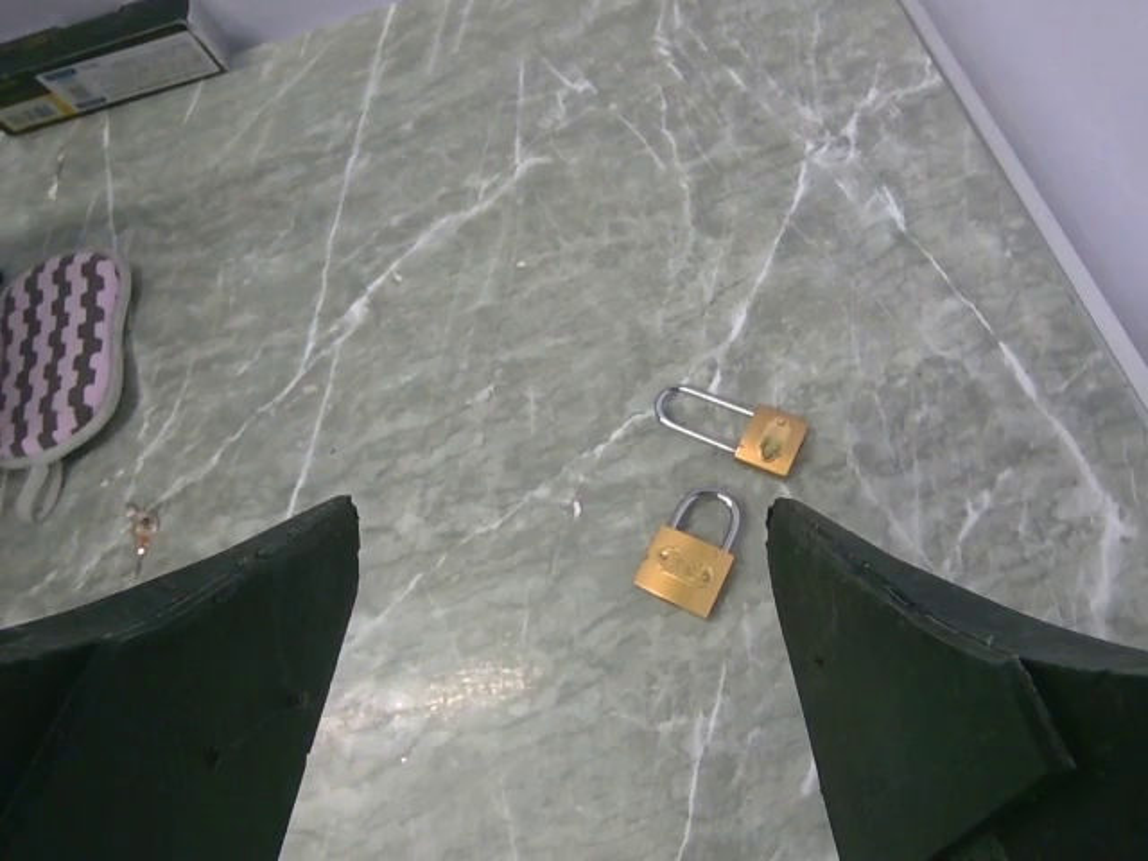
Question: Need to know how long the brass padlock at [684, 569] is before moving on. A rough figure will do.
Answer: Roughly 2 in.

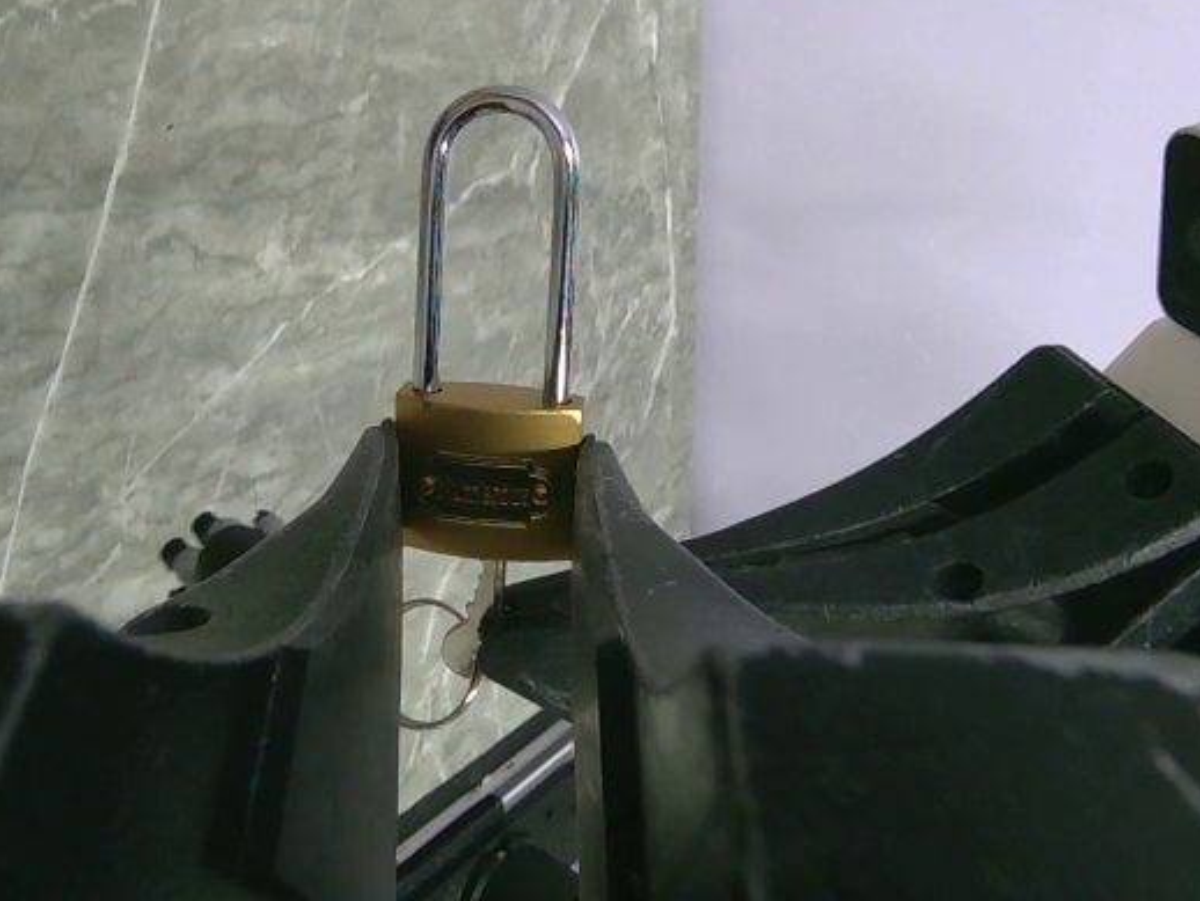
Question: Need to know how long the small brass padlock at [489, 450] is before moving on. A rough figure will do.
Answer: Roughly 3 in.

